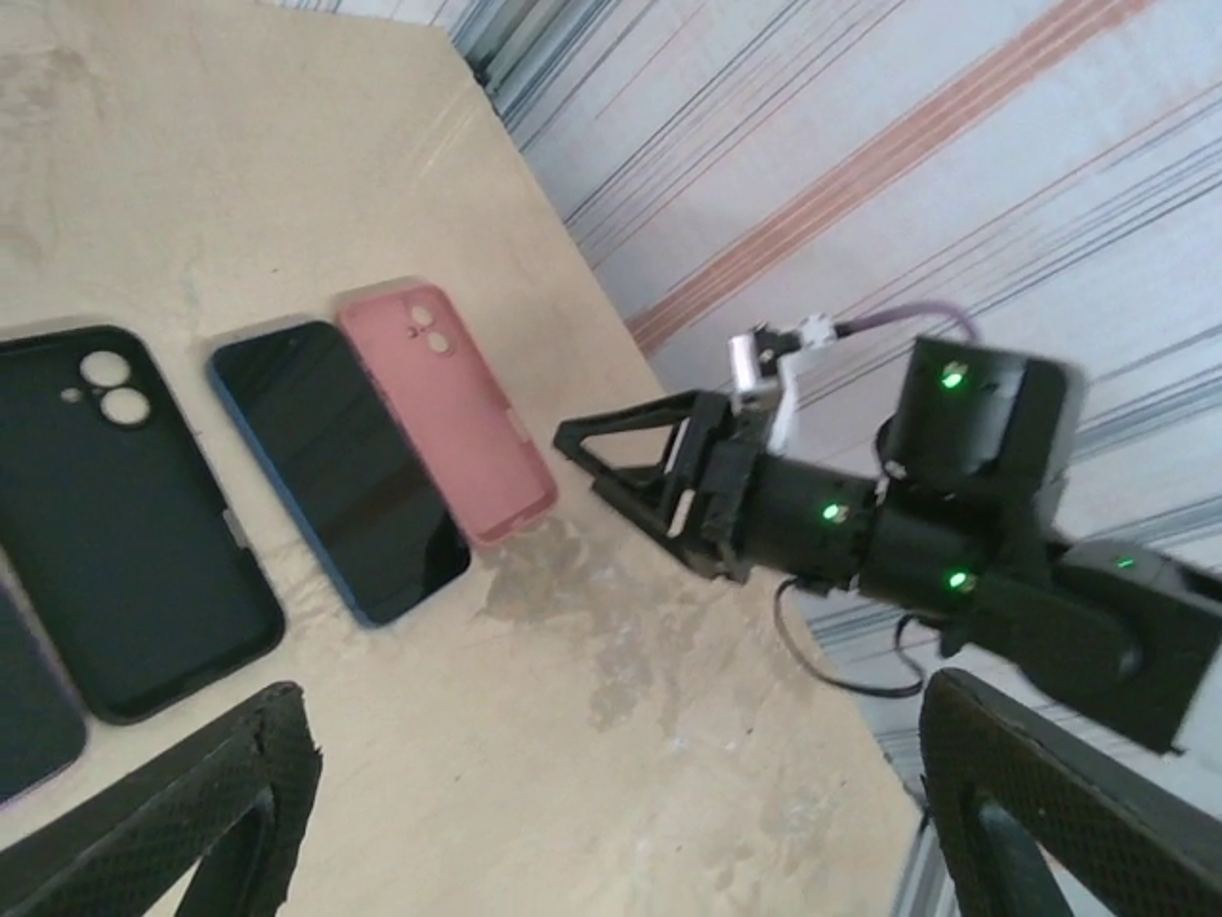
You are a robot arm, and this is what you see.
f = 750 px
At its longest, the case measures roughly 159 mm.
From where the picture was taken, the case is about 418 mm away.
